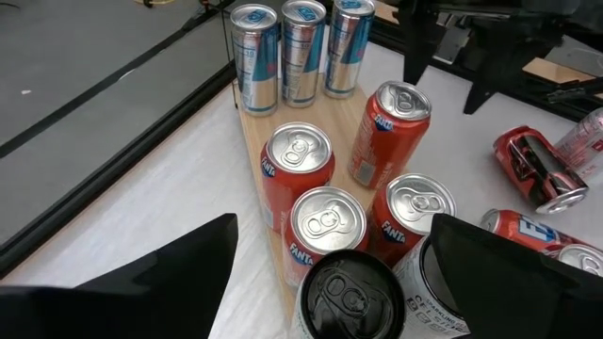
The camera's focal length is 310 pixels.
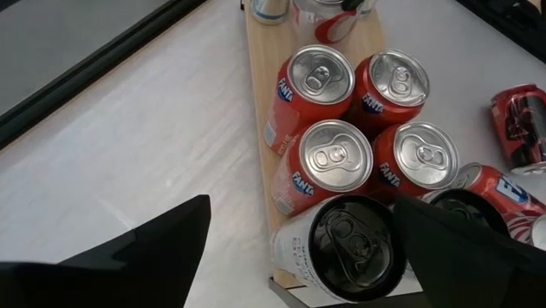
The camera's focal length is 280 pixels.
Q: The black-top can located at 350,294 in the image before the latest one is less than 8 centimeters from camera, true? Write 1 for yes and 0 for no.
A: 0
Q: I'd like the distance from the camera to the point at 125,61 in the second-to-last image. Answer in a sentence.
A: From the lens, the point at 125,61 in the second-to-last image is about 190 centimeters away.
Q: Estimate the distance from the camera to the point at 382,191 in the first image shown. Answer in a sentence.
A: Relative to the camera, the point at 382,191 in the first image shown sits at a depth of 24 centimeters.
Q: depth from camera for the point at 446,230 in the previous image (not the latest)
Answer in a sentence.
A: Along the camera's viewing axis, the point at 446,230 in the previous image (not the latest) is 10 centimeters out.
